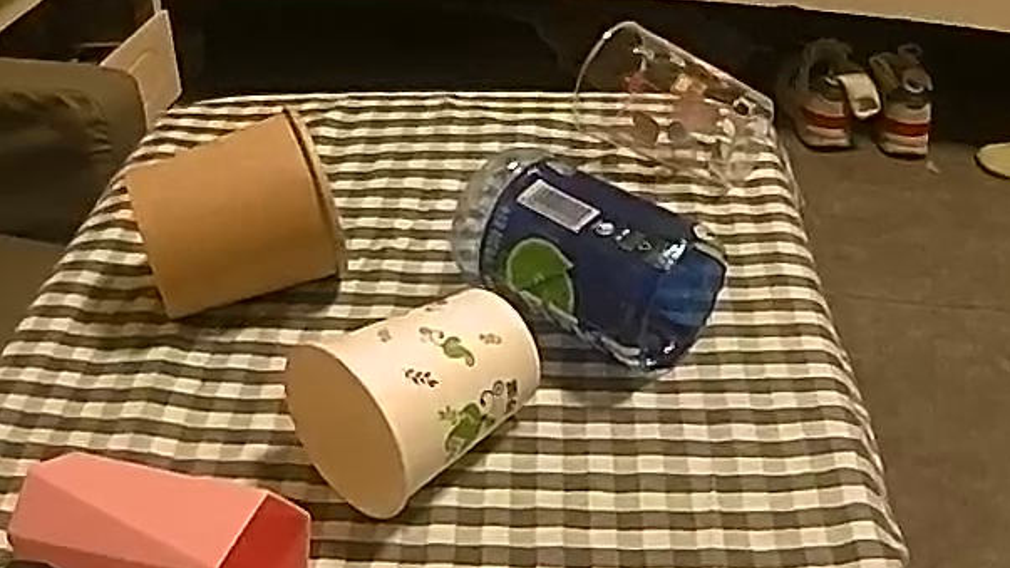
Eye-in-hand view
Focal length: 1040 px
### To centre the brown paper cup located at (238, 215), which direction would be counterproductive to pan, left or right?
right

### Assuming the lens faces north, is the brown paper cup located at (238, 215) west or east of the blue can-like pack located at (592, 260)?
west

